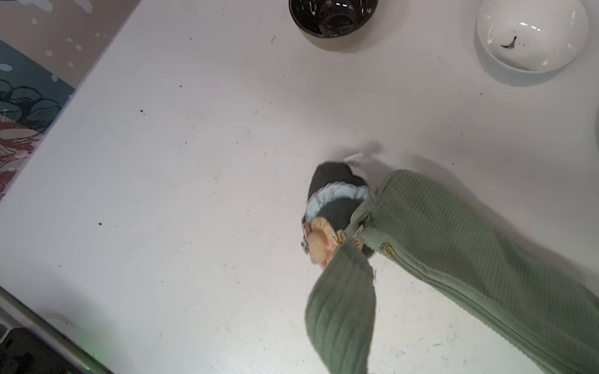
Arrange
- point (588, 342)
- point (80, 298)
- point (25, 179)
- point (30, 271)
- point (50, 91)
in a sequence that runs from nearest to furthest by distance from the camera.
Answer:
point (588, 342), point (80, 298), point (30, 271), point (25, 179), point (50, 91)

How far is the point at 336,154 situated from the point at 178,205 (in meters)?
0.216

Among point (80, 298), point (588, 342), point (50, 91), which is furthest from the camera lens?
point (50, 91)

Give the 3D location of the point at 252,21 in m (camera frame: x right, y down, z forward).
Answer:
(-0.064, -0.227, 0.515)

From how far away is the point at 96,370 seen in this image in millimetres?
423

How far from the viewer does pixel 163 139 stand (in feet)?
1.614

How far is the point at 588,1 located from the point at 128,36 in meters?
0.664

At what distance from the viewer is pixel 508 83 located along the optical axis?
384 millimetres

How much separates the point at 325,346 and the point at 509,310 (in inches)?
11.48

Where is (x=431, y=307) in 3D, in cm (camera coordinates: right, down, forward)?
(14.8, 12.5, 33.4)

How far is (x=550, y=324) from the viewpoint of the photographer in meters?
0.273

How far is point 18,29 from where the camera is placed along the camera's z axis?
1.778ft

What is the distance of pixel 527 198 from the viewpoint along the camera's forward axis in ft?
1.110

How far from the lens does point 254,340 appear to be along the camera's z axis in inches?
14.81

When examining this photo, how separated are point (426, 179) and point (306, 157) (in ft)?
0.505

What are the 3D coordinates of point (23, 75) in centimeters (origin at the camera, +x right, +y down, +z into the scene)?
(-40.0, -15.1, 56.6)

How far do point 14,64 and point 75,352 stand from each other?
1.290ft

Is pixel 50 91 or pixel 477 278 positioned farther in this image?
pixel 50 91

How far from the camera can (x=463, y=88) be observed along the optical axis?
398 millimetres

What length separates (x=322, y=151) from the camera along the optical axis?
42.3 cm

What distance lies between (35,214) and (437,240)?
0.536 m

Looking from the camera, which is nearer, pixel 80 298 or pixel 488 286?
pixel 488 286

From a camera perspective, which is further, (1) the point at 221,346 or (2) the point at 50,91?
(2) the point at 50,91
